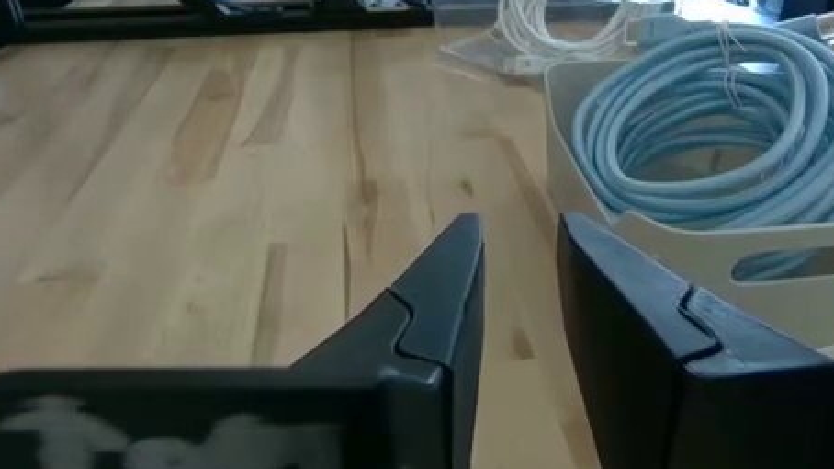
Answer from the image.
Would the gripper have to move left or right to meet the white bin at column 812, row 306?
Answer:
That's right.
From what the wrist cam shows, up or down to be dead-on the white bin at column 812, row 306?
Answer:
Nudge it down.
Robot, how far forward along the approach axis is the white bin at column 812, row 306 from your fingertips?
Answer:
Approximately 13 cm.
